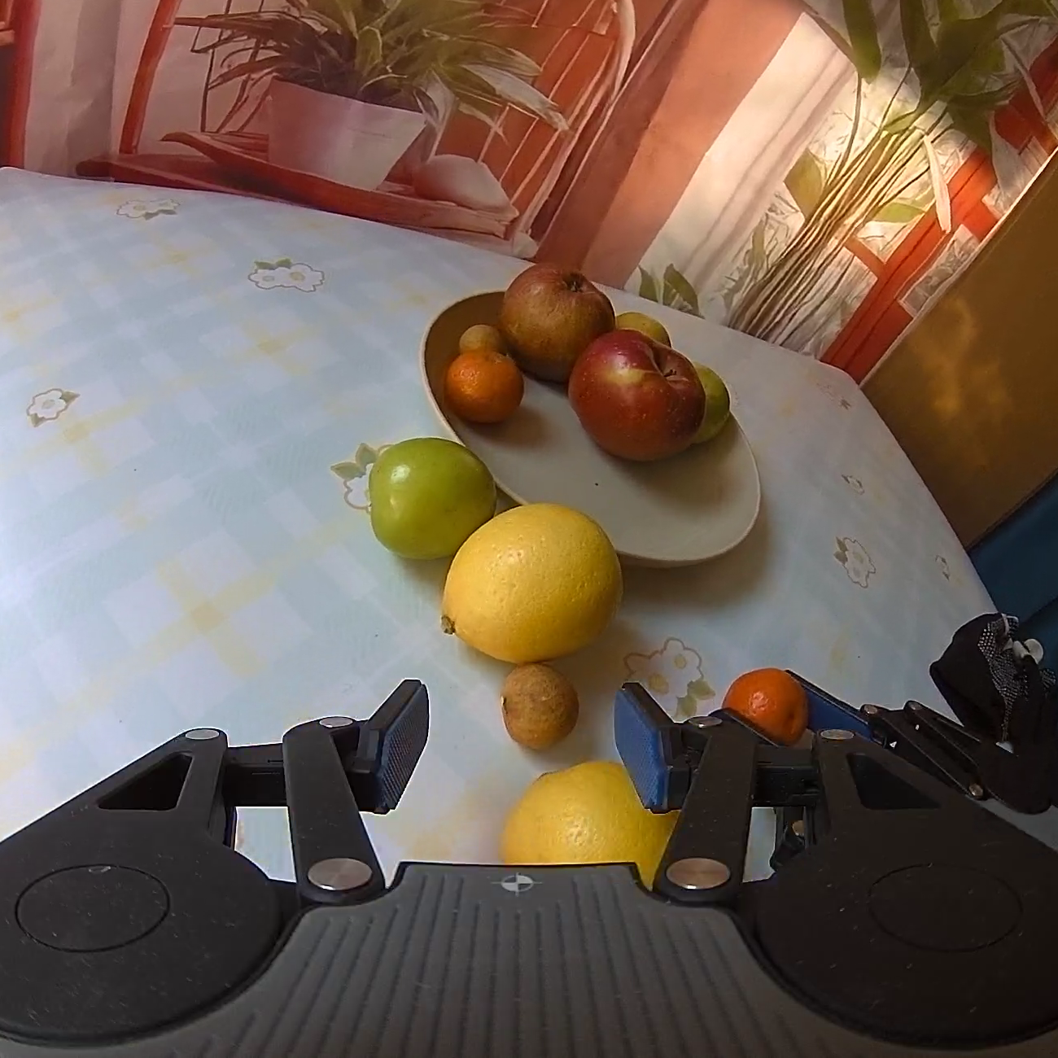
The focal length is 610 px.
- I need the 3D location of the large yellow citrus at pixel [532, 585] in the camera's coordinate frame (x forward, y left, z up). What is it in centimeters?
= (19.4, -0.5, -1.1)
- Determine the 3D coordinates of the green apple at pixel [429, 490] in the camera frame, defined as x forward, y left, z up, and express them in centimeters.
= (21.0, 3.1, 2.1)
